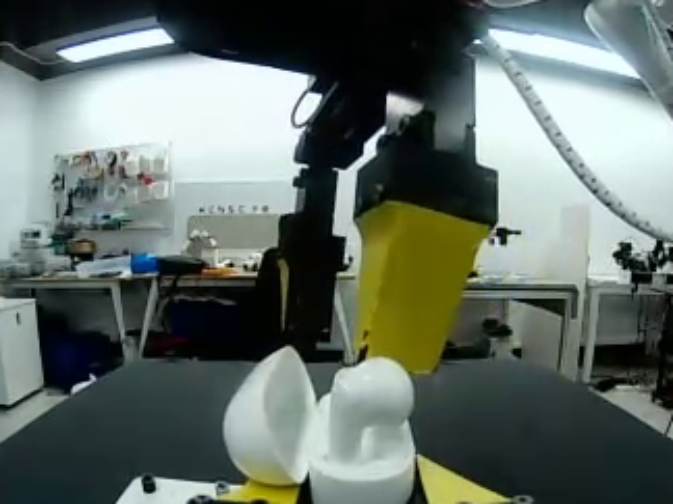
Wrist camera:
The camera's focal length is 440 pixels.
distance between the earbud case at (360, 480) and the point at (628, 196) (feet) ... 12.6
the point at (428, 332) to the point at (44, 183) dist (feet) ... 13.2
the point at (50, 17) distance to camera (feet) ... 8.4
estimated depth of the point at (428, 332) (feet) ... 0.3
greater camera distance (the earbud case at (360, 480), the point at (86, 343)) ... point at (86, 343)
the point at (391, 393) observed depth (feet) ... 0.3
